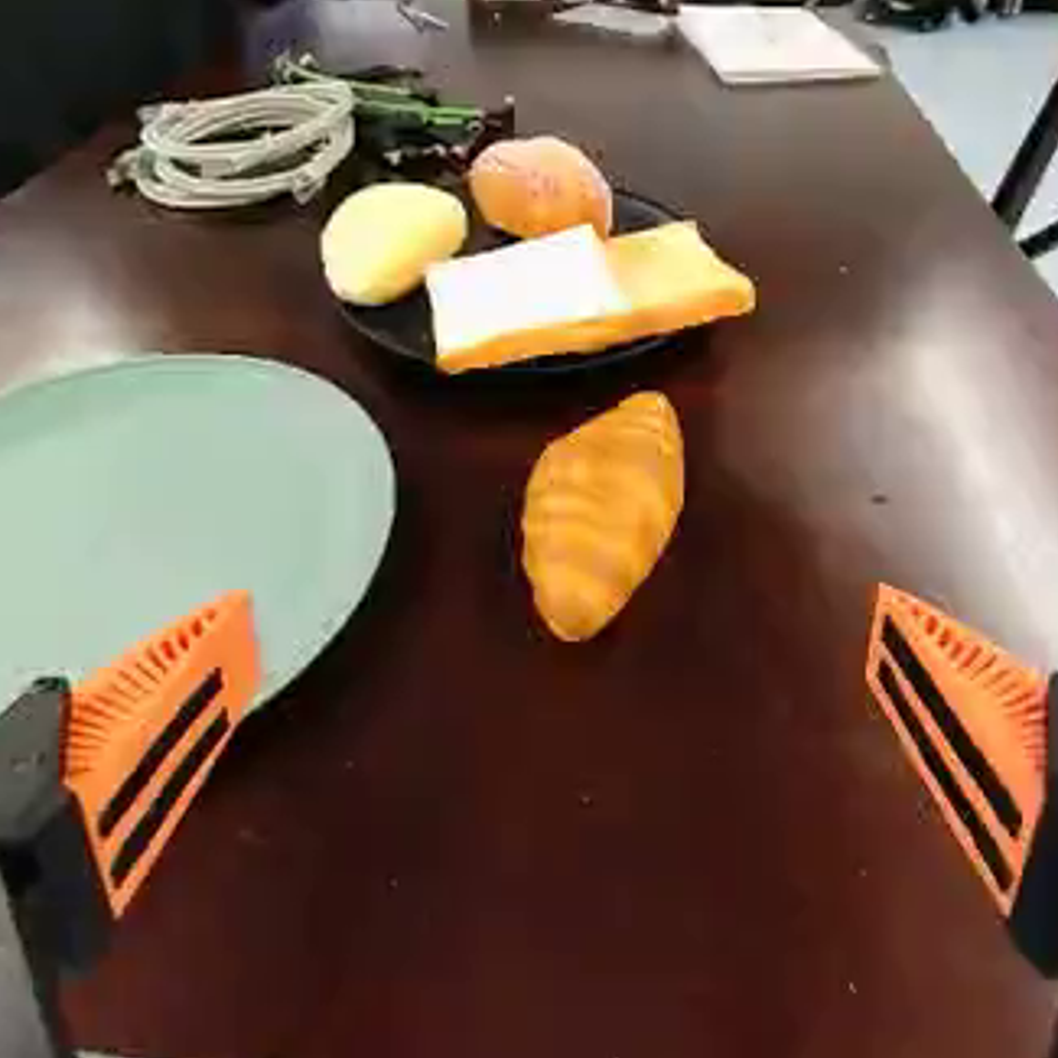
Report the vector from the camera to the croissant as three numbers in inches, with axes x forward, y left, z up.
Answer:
[12.5, -0.7, -1.2]
